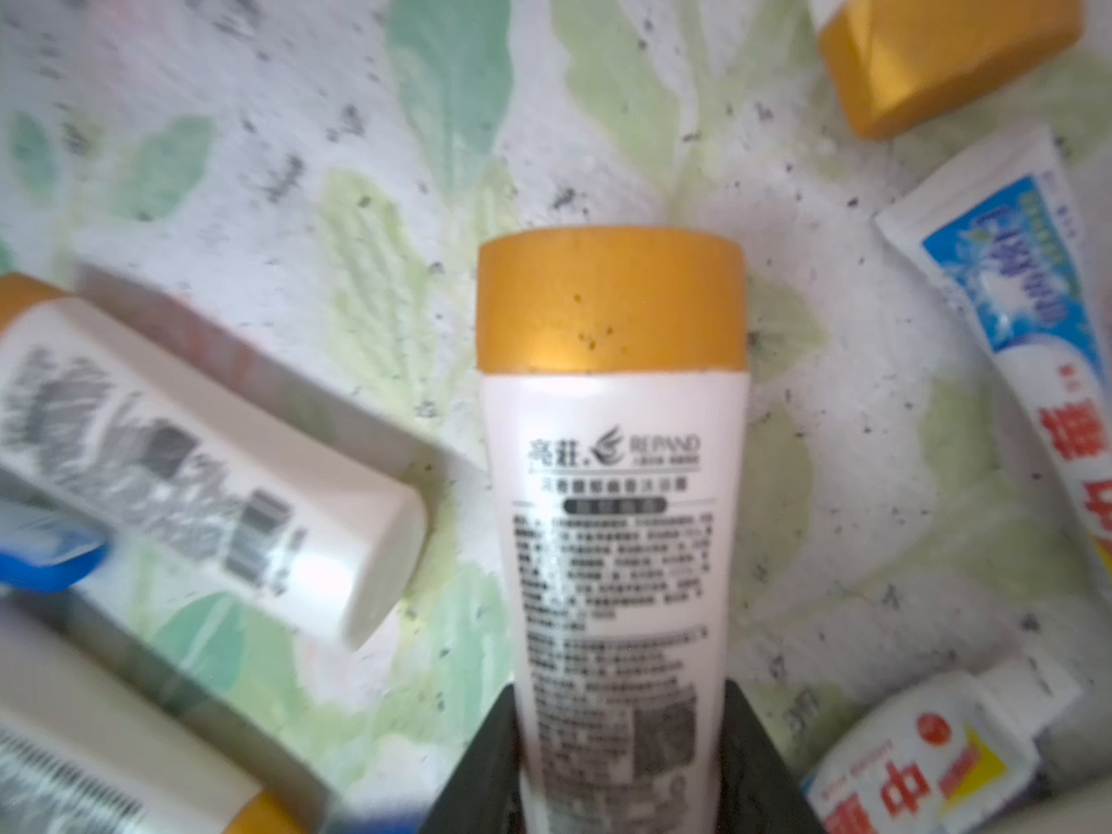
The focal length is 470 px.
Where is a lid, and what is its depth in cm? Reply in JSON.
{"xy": [1030, 684], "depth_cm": 10.2}
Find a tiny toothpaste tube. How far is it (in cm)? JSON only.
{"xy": [988, 227], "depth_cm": 8.3}
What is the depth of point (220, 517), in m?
0.10
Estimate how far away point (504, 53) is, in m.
0.10
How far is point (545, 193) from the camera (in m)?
0.10
